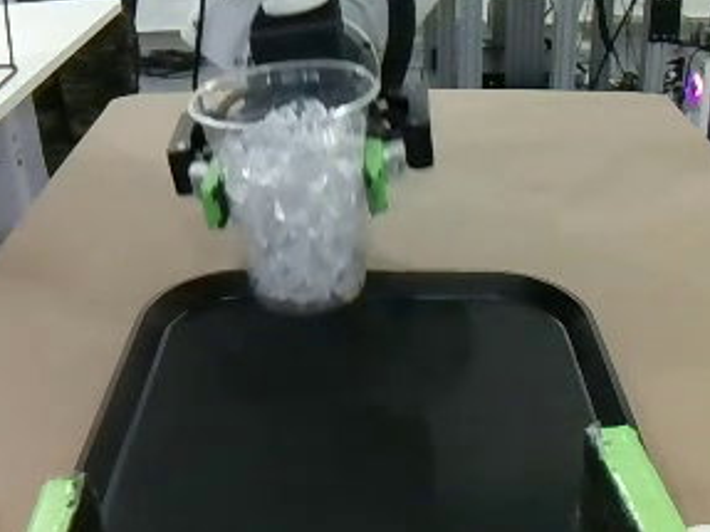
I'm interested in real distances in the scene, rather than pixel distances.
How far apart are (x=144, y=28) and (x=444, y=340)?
3.63 meters

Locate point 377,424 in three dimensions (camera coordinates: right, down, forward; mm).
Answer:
(12, 81, 454)

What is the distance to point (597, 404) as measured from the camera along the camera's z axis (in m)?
0.46

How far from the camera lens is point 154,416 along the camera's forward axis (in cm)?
46.2

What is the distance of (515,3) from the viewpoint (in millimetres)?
2590

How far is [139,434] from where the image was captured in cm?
44.7

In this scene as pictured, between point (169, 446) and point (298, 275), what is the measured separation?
0.357 ft

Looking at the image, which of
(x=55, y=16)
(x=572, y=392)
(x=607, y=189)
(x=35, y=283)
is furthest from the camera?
(x=55, y=16)

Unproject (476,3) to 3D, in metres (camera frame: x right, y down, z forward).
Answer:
(0.349, -0.742, 2.465)

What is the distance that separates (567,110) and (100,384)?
554 millimetres

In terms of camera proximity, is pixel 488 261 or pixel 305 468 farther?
pixel 488 261

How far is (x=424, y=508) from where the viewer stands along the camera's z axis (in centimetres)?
40.2

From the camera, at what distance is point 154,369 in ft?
1.63

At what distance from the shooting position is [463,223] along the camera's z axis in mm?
650

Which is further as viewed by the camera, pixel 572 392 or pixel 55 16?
pixel 55 16

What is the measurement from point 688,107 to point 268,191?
245.4 centimetres

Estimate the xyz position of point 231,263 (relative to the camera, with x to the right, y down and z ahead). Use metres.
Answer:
(-0.084, -0.001, 0.605)

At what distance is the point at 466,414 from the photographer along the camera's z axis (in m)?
0.46

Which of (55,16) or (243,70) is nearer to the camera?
(243,70)

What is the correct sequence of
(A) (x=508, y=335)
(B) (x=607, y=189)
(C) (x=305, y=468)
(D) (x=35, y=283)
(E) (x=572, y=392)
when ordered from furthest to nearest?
(B) (x=607, y=189)
(D) (x=35, y=283)
(A) (x=508, y=335)
(E) (x=572, y=392)
(C) (x=305, y=468)

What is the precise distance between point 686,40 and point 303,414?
2507mm

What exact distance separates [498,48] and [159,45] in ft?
5.72

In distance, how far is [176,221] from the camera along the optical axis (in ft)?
2.17
